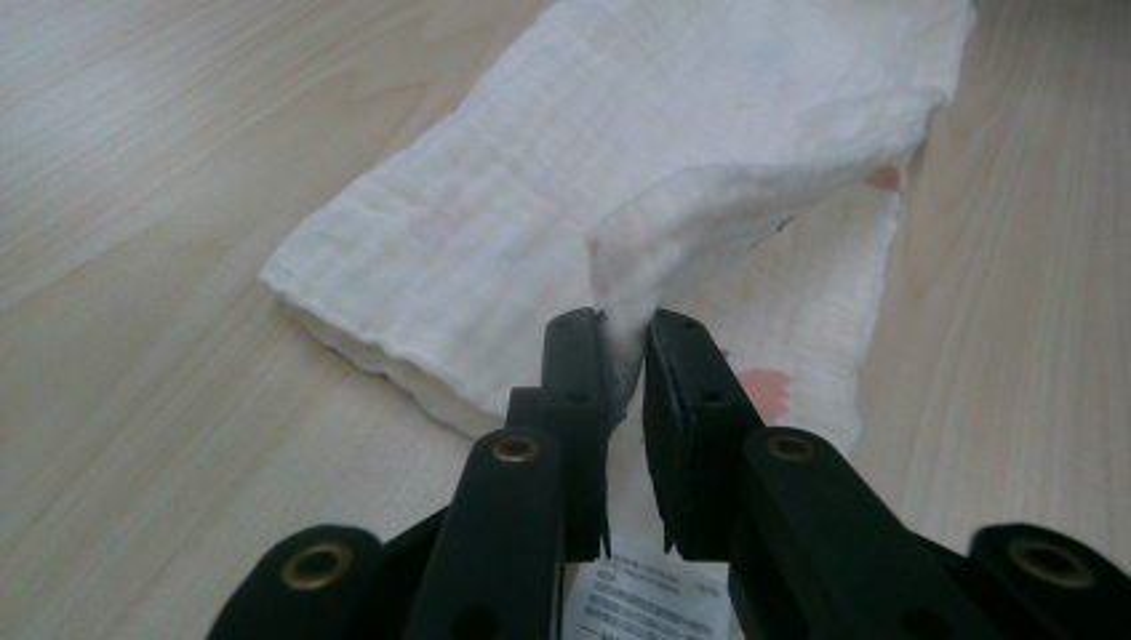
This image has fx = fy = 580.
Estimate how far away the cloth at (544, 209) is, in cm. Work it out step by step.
True size ~ 16.7 cm
Opposite edges: (332, 201), (894, 224)
Apparent size = sqrt((894 - 332)**2 + (224 - 201)**2) = 562 px
Distance = focal length * true size / apparent size = 580 * 16.7 / 562 = 17.2 cm
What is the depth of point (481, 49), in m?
0.198
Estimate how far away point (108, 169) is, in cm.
15.4
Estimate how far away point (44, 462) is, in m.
0.116
